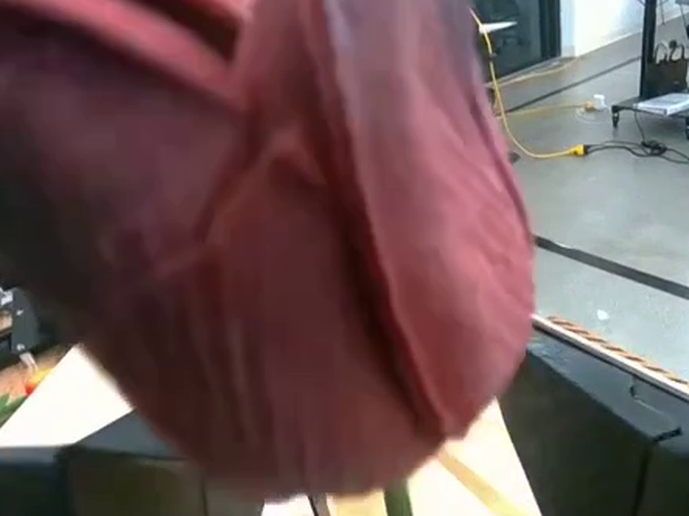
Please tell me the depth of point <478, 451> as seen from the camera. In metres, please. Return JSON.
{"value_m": 0.38}

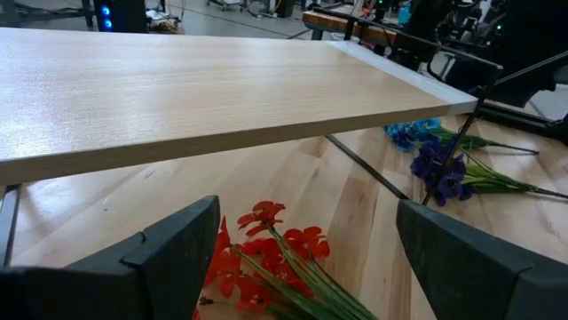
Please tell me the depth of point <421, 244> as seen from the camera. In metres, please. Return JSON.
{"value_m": 0.09}

